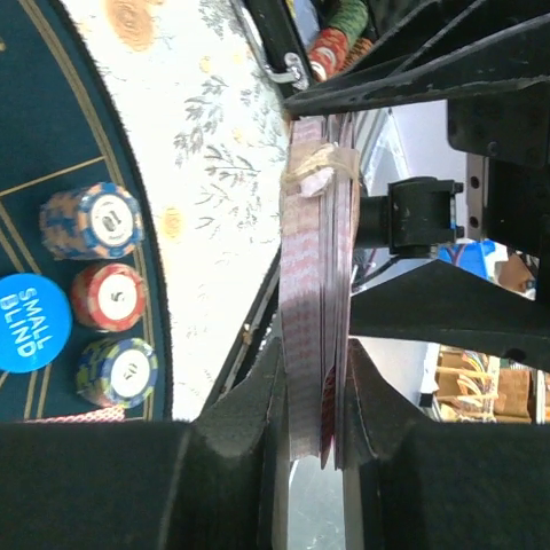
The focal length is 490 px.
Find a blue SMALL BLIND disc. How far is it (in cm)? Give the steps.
Location: (20, 315)
Opposite edges: (20, 274), (20, 372)
Span in the image = 372 - 274 = 98 px
Real span ≈ 4.9 cm
Distance from the camera = focal length · real span / span in the image = 490 · 4.9 / 98 = 24.5 cm
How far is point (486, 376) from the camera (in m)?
3.614
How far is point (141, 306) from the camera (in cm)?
30.2
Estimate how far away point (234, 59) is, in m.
0.431
